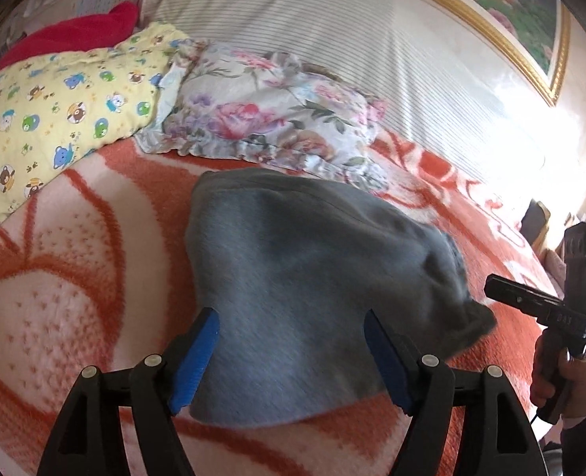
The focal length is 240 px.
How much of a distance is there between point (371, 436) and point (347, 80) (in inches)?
24.30

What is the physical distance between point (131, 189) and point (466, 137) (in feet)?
2.594

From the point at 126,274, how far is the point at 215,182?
0.406 ft

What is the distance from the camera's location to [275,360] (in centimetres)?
13.9

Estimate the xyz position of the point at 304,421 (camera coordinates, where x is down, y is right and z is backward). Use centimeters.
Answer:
(14.3, 1.0, -15.2)

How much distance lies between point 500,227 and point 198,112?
0.823m

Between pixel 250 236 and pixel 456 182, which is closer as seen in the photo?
pixel 250 236

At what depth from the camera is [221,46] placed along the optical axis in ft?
1.160

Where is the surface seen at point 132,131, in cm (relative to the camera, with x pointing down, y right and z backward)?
(-16.6, -24.3, -28.9)

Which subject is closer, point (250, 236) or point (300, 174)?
point (250, 236)

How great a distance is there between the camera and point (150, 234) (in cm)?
22.9

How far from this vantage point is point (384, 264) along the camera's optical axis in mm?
211

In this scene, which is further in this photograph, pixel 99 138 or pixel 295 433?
pixel 99 138

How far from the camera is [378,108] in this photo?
504 millimetres

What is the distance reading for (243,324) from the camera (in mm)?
141

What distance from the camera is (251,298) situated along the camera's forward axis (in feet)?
0.515

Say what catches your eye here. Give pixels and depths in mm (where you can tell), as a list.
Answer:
- yellow cartoon-print pillow (51,112)
- folded grey fleece pants (308,293): 182 mm
- floral ruffled pillow (265,112): 360 mm
- orange-and-cream patterned blanket (59,309)

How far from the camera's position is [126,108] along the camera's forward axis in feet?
0.835
